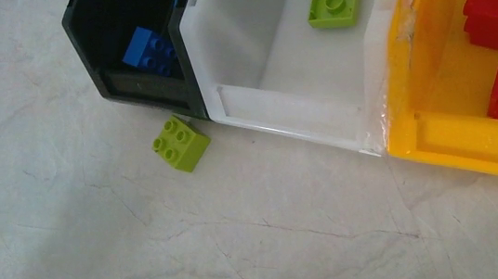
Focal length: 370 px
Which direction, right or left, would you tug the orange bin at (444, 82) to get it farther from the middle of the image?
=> right
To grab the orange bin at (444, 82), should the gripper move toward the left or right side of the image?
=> right
